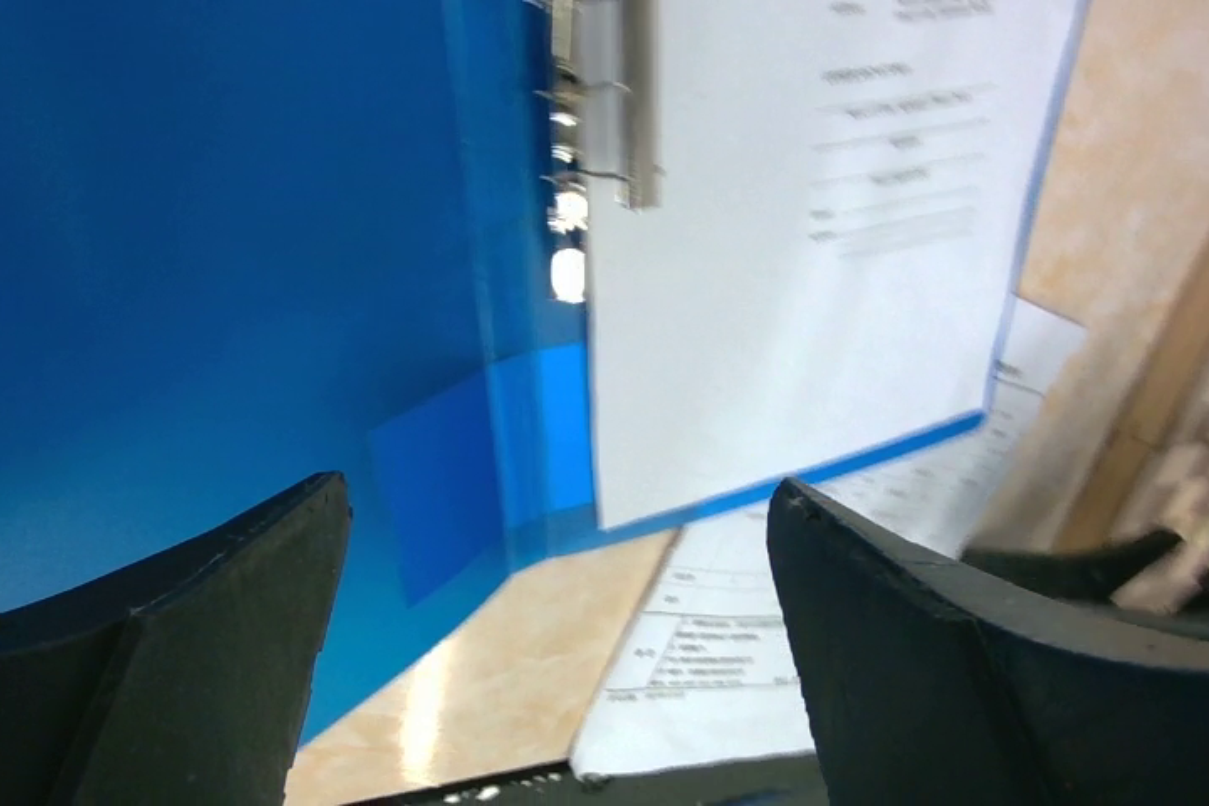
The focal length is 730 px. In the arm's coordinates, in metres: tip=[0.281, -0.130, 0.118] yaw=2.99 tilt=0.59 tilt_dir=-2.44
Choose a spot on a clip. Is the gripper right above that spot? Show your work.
Clip: pixel (640, 101)
Spot straight below the gripper: (421, 339)
Offset right in the picture ≈ 0.063 m
Offset up in the picture ≈ 0.072 m
Picture right, in the arm's axes = (cos(yaw), sin(yaw)) = (cos(2.99), sin(2.99)) = (-0.989, 0.151)
Picture up, in the arm's axes = (-sin(yaw), cos(yaw)) = (-0.151, -0.989)
Move = offset right × picture right + offset up × picture up = 0.063 × (-0.989, 0.151) + 0.072 × (-0.151, -0.989) = (-0.073, -0.062) m
Target = tip + move = (0.281, -0.130) + (-0.073, -0.062) = (0.208, -0.192) m
Length of the move = √((-0.073)² + (-0.062)²) = 0.096 m
Lined up (within 0.02 m)? 0.096 ≥ 0.02, so no
